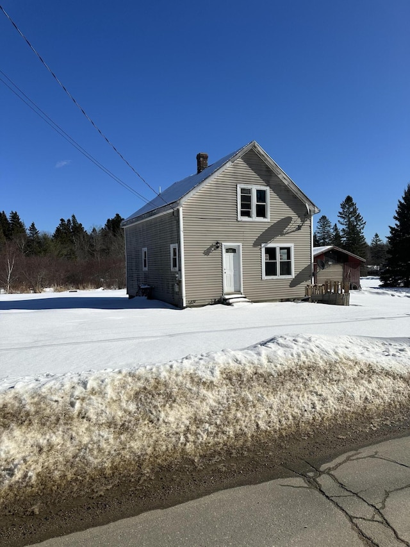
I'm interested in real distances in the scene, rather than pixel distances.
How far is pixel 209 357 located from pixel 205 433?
1.73 meters

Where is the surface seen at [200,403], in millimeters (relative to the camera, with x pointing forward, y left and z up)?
(4719, 66, -1773)

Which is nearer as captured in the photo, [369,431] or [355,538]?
[355,538]

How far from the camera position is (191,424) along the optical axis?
435 cm

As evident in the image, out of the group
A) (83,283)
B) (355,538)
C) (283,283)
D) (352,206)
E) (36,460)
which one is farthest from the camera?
(352,206)

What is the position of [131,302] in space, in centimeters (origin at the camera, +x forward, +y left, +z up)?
(1709, 364, -146)

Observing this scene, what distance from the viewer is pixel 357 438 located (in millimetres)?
4273

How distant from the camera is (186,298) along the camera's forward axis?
584 inches

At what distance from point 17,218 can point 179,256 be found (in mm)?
62315

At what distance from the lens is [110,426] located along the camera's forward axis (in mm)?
4145

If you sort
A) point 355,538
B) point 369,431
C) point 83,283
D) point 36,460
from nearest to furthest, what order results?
point 355,538 → point 36,460 → point 369,431 → point 83,283

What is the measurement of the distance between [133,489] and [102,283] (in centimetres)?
3604

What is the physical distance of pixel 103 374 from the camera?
5105mm

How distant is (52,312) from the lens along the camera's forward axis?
1348cm

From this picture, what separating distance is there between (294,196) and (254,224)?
2739 mm

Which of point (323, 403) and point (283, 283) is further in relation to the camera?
point (283, 283)

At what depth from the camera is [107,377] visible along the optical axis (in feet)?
16.4

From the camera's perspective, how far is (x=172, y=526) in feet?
9.23

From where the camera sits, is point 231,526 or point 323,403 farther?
point 323,403

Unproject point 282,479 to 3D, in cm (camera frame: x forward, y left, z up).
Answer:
(344, -78, -206)

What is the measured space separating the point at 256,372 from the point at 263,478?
6.95 ft

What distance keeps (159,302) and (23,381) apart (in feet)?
38.1

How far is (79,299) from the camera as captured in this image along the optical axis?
21547mm
